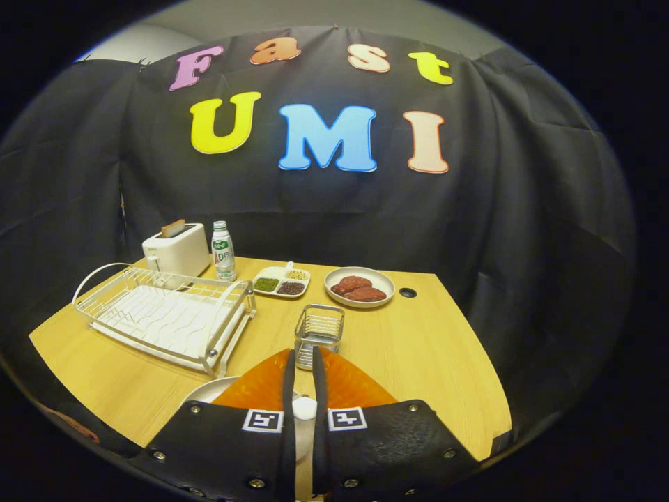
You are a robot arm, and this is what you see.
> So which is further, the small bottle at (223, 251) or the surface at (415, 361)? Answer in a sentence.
The small bottle at (223, 251), it's more distant.
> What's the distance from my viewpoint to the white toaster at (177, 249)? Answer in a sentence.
The depth is 507 millimetres.
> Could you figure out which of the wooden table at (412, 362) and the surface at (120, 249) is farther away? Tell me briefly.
The surface at (120, 249), by depth.
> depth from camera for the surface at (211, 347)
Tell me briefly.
284 millimetres.
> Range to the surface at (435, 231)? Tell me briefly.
Depth: 854 millimetres.
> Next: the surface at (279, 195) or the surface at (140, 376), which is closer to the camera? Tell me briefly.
Going with the surface at (140, 376).
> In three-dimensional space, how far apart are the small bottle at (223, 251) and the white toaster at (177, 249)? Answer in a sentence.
The distance is about 133 millimetres.
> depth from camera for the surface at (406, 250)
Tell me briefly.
Roughly 888 millimetres from the viewpoint.
